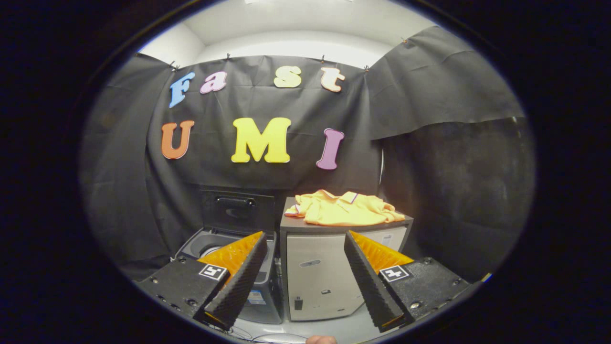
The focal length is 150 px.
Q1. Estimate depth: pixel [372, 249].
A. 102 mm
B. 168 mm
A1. A

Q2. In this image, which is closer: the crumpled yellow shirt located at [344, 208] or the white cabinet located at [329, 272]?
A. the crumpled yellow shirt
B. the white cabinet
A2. B

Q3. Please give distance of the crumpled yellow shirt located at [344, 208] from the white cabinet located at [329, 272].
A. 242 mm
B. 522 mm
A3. A

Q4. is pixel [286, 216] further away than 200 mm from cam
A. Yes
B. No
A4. A

